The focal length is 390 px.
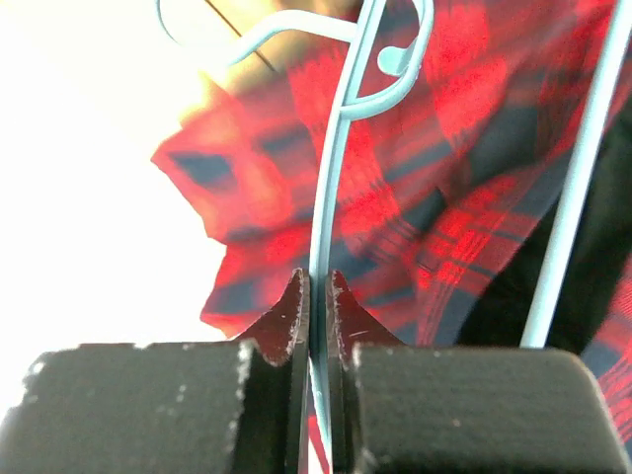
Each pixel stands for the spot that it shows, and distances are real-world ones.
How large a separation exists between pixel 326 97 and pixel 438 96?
80 millimetres

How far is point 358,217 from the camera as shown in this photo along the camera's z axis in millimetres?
284

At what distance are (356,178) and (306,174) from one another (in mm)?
55

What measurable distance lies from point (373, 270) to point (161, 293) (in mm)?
223

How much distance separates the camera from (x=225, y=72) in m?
0.29

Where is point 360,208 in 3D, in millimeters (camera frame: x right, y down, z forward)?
(35, -24, 282)

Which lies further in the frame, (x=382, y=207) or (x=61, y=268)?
(x=61, y=268)

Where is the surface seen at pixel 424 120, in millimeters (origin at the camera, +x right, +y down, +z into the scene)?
(78, -84, 266)

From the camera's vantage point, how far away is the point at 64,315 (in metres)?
0.41

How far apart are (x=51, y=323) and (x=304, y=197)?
32.1 cm

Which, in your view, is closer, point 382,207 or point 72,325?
point 382,207

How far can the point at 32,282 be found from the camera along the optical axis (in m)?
0.42

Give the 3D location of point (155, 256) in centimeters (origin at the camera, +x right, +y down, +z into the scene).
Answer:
(-16.2, 1.6, 39.3)

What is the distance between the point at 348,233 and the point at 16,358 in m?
0.40

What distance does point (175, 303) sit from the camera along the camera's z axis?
0.39m

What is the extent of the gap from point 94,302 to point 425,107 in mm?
377

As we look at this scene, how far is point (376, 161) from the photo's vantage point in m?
0.27

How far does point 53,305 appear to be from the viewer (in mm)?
417

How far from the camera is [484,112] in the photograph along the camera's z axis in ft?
0.85

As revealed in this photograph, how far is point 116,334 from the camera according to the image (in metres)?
0.40
